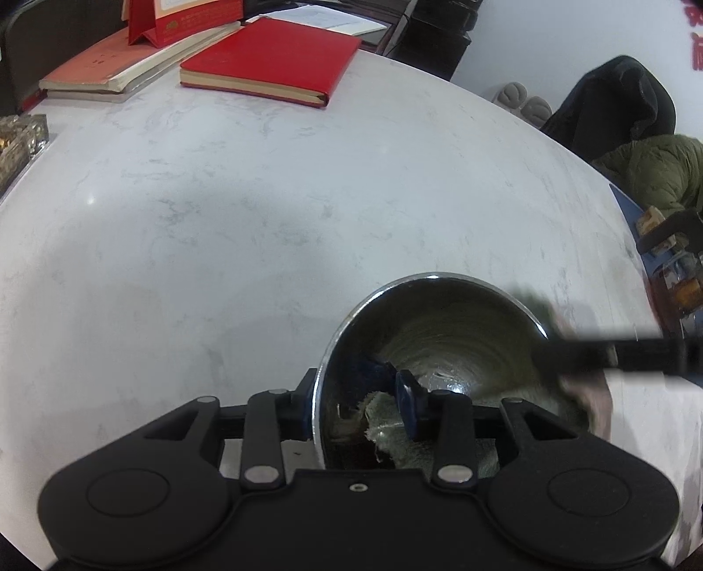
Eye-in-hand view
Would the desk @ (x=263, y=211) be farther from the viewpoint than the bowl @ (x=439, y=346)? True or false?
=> true
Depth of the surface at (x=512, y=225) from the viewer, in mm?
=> It's roughly 285 mm from the lens.
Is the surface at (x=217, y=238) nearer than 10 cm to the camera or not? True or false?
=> false
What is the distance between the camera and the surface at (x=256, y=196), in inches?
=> It's roughly 8.6 in from the lens.
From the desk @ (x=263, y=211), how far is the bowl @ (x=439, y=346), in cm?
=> Close to 14.9 cm.
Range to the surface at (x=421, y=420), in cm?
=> The depth is 9.5 cm.
